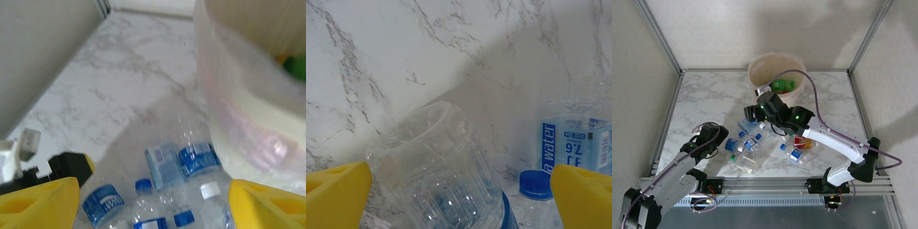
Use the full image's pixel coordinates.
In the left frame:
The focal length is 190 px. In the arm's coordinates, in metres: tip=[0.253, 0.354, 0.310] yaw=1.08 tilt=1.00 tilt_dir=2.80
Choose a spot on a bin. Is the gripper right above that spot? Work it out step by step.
Bin: at (253, 95)
Where the gripper would land: (189, 218)
Gap right in the image ≈ 0.057 m
Gap up in the image ≈ 0.048 m
Image right, in the arm's axes = (cos(yaw), sin(yaw)) = (cos(1.08), sin(1.08)) = (0.471, 0.882)
Image up, in the arm's axes = (-sin(yaw), cos(yaw)) = (-0.882, 0.471)
Move = gap right × image right + gap up × image up = 0.057 × (0.471, 0.882) + 0.048 × (-0.882, 0.471) = (-0.015, 0.073) m
Goal = tip + move = (0.253, 0.354) + (-0.015, 0.073) = (0.238, 0.427) m
Length of the move = √((-0.015)² + 0.073²) = 0.075 m
Lined up (within 0.02 m)? 0.075 ≥ 0.02, so no
